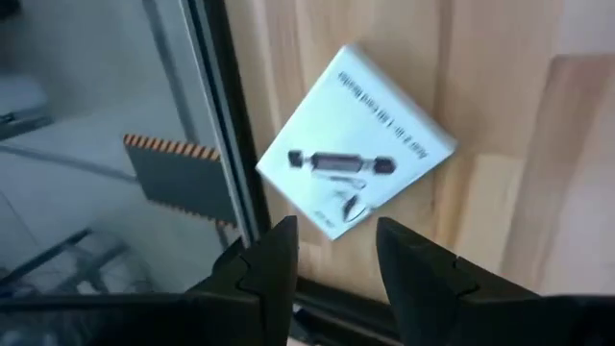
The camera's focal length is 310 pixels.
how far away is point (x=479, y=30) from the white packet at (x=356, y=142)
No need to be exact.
The Euclidean distance from the white packet at (x=356, y=142) to point (x=479, y=30) measures 84 mm.
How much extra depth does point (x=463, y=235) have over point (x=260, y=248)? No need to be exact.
The depth gap between point (x=260, y=248) and the farther point (x=463, y=235) is 114 mm.
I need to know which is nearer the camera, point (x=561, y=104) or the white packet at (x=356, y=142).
For point (x=561, y=104) versus the white packet at (x=356, y=142), closer to the camera is point (x=561, y=104).
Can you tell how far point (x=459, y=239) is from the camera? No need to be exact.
Point (x=459, y=239) lies at roughly 195 mm from the camera.
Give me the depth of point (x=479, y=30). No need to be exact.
The z-distance from the camera to point (x=479, y=30) is 144 mm.
